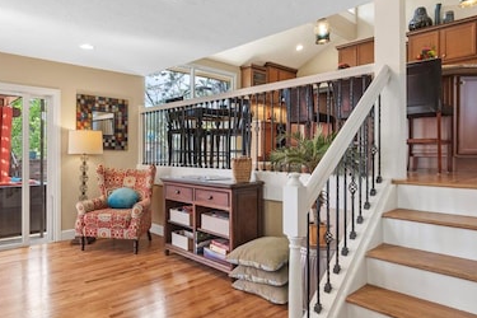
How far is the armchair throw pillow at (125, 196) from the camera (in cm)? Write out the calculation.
Edge pixels: (106, 199), (140, 197)
Actual size ≈ 43.0 cm
Size in the image = √((140 - 106)² + (199 - 197)²) = 34 px
Focal length ≈ 340 px
Depth = focal length × actual size / size in the image = 340 × 43.0 / 34 = 430.0 cm
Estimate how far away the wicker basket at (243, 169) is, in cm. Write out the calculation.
Edge pixels: (242, 155), (242, 182)
Actual size ≈ 27.1 cm
Size in the image = 182 - 155 = 27 px
Depth = focal length × actual size / size in the image = 340 × 27.1 / 27 = 341.3 cm
